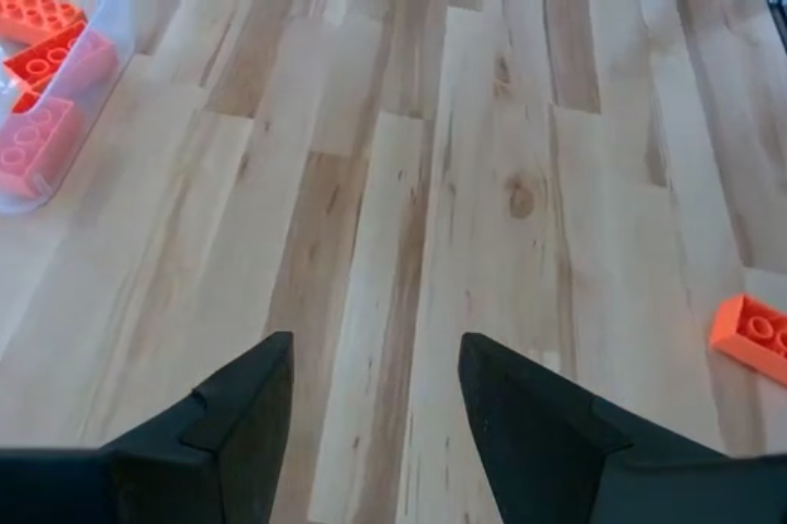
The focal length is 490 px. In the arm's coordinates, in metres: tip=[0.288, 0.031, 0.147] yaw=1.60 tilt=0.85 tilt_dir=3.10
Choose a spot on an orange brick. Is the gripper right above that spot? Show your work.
Orange brick: at (24, 21)
Going straight down, the gripper lands at: (339, 456)
Error right in the picture ≈ -0.223 m
Error up in the picture ≈ 0.281 m
Picture right, in the arm's axes = (cos(yaw), sin(yaw)) = (cos(1.60), sin(1.60)) = (-0.029, 1.000)
Picture up, in the arm's axes = (-sin(yaw), cos(yaw)) = (-1.000, -0.029)
Move = error right × picture right + error up × picture up = -0.223 × (-0.029, 1.000) + 0.281 × (-1.000, -0.029) = (-0.275, -0.231) m
Target = tip + move = (0.288, 0.031) + (-0.275, -0.231) = (0.013, -0.200) m
Distance to move = √((-0.275)² + (-0.231)²) = 0.359 m
Lined up (within 0.02 m)? 0.359 ≥ 0.02, so no
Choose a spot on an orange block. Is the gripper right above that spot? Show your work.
Orange block: at (757, 335)
Going straight down, the gripper lands at: (339, 456)
Error right in the picture ≈ 0.240 m
Error up in the picture ≈ 0.064 m
Picture right, in the arm's axes = (cos(yaw), sin(yaw)) = (cos(1.60), sin(1.60)) = (-0.029, 1.000)
Picture up, in the arm's axes = (-sin(yaw), cos(yaw)) = (-1.000, -0.029)
Move = error right × picture right + error up × picture up = 0.240 × (-0.029, 1.000) + 0.064 × (-1.000, -0.029) = (-0.071, 0.238) m
Target = tip + move = (0.288, 0.031) + (-0.071, 0.238) = (0.217, 0.269) m
Distance to move = √((-0.071)² + 0.238²) = 0.248 m
Lined up (within 0.02 m)? 0.248 ≥ 0.02, so no
